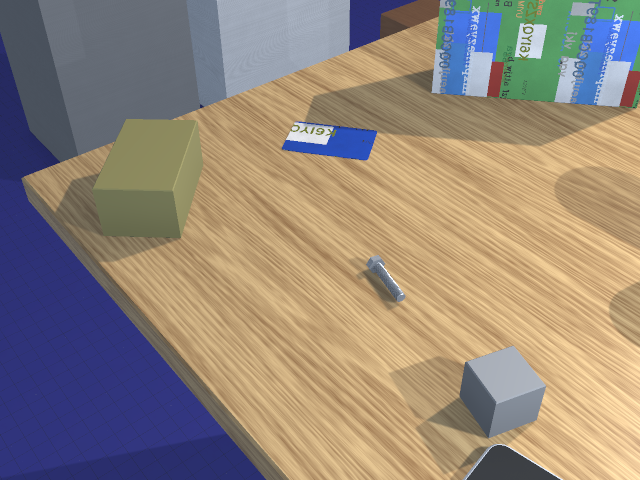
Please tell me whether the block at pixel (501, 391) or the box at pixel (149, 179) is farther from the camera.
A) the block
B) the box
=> B
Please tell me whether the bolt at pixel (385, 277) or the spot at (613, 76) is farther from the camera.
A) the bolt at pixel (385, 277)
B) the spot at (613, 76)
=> B
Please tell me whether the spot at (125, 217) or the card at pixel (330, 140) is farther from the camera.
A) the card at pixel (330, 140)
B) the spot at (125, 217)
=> A
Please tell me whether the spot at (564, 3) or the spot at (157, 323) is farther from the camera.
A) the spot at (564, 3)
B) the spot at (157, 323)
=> A
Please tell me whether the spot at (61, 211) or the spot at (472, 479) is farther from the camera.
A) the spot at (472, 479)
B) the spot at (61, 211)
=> B
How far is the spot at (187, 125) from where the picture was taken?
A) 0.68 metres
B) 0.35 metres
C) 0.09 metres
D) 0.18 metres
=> A
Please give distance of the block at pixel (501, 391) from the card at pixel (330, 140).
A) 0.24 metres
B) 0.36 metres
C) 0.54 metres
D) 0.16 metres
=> B
